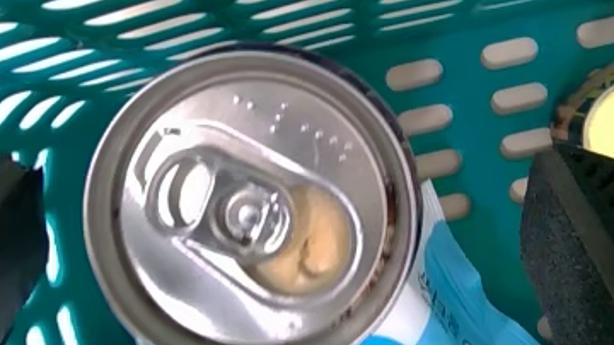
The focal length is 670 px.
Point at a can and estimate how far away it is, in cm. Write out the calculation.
Position in the image: (251, 205)
Edges: (95, 274), (409, 153)
Apparent size = sqrt((409 - 95)^2 + (274 - 153)^2) = 337 px
Physical size ≈ 5.5 cm
Depth = focal length * physical size / apparent size = 670 * 5.5 / 337 = 10.9 cm
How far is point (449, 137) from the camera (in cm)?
25.6
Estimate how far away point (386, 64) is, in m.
0.254
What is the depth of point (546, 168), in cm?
10.9
